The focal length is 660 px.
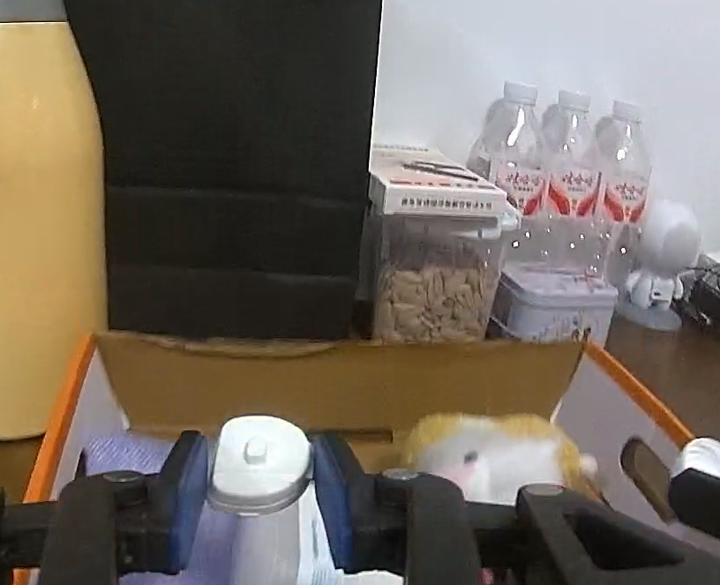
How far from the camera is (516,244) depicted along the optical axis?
61.3 centimetres

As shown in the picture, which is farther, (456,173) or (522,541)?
(456,173)

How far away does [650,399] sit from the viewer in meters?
0.363

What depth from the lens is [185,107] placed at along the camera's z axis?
454 mm

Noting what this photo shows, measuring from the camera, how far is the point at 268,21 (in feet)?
1.446

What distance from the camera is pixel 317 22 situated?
443 mm

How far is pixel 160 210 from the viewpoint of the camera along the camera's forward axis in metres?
0.473

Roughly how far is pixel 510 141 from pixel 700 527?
47.8 centimetres

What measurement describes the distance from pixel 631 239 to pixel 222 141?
428mm

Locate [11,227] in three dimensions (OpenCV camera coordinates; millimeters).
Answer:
(-185, -35, 315)

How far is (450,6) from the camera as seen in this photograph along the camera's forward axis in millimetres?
571

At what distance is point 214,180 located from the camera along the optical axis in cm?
47.6

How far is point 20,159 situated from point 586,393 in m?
0.375

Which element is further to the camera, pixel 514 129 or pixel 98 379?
pixel 514 129

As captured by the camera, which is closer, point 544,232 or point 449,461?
point 449,461

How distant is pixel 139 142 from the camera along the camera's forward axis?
0.457 metres

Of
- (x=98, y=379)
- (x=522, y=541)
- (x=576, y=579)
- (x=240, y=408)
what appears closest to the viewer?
(x=576, y=579)

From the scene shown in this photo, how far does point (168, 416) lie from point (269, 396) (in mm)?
63

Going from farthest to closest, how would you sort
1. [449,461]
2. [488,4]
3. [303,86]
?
1. [488,4]
2. [303,86]
3. [449,461]

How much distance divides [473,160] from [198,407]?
1.214ft

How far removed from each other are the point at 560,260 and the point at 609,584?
0.585m

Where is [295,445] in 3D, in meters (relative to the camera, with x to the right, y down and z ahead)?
(-0.013, 0.032, 0.137)

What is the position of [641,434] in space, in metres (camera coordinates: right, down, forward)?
(0.171, 0.084, 0.363)
